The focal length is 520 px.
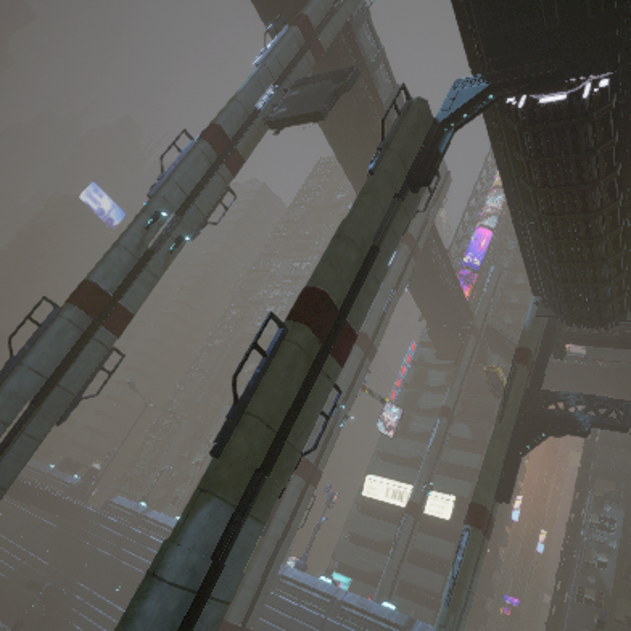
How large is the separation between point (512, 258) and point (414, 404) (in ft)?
75.9

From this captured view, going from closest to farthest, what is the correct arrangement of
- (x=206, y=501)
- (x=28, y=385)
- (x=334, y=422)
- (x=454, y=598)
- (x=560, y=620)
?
(x=206, y=501) → (x=28, y=385) → (x=454, y=598) → (x=334, y=422) → (x=560, y=620)

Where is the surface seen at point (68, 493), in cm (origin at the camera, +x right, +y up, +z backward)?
(-2672, -1977, -5931)

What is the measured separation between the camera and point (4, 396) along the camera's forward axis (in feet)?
58.3

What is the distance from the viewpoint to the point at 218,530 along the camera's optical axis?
10.8 meters

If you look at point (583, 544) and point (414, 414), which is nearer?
point (583, 544)

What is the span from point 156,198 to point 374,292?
36.7 feet

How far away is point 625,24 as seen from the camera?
46.1ft

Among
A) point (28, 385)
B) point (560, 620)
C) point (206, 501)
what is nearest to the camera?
point (206, 501)

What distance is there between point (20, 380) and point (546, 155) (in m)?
19.0

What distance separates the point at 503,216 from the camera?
65321 mm

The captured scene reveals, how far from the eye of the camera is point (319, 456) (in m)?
30.3

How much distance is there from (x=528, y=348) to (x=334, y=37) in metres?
20.2

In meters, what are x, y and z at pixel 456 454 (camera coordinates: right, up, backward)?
(14.63, -14.40, -50.83)

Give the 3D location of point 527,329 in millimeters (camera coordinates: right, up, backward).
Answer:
(11922, -793, -27600)

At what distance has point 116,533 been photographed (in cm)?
5131

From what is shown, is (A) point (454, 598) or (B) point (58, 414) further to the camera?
(A) point (454, 598)

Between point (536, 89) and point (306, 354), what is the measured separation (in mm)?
11071

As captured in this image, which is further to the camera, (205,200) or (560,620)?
(560,620)

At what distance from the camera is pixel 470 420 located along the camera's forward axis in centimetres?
5380

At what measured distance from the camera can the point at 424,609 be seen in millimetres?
43278

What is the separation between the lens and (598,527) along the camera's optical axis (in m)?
39.9

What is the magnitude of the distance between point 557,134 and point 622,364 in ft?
106
